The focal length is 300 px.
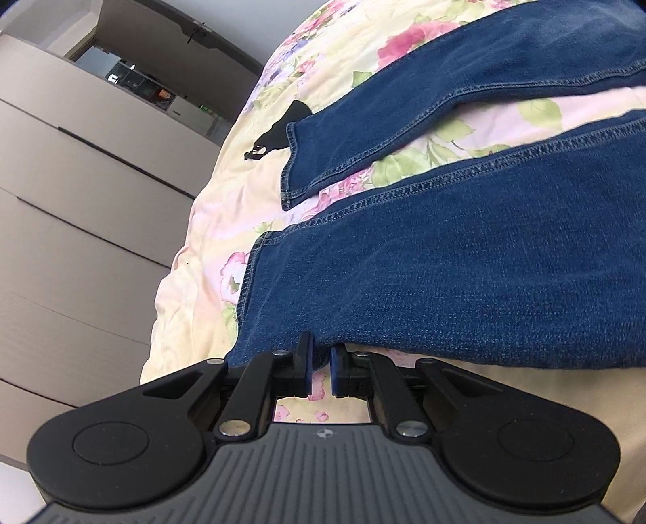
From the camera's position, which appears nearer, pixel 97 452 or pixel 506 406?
pixel 97 452

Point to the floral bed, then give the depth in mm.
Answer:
[202, 237], 475 mm

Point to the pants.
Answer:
(464, 277)

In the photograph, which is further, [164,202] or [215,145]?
[215,145]

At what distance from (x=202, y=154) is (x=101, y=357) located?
1.291 m

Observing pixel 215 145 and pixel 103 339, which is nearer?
pixel 103 339

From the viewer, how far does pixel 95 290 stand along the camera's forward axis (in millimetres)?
1145

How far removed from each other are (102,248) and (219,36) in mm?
1712

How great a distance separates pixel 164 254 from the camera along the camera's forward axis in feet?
4.735

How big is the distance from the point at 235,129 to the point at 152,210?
3.346 ft

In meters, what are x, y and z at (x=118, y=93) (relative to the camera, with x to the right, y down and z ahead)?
(-1.193, -1.018, 1.223)

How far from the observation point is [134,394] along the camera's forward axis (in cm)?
6.4

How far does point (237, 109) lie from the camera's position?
2.424 metres

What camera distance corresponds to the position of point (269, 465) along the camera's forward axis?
4.9 cm

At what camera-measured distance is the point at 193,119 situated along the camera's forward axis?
353.5 cm

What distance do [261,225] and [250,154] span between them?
0.207m

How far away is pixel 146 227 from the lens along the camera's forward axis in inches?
54.15

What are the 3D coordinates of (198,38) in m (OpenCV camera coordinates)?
(-0.936, -1.725, 1.615)

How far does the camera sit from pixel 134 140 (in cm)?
131.8
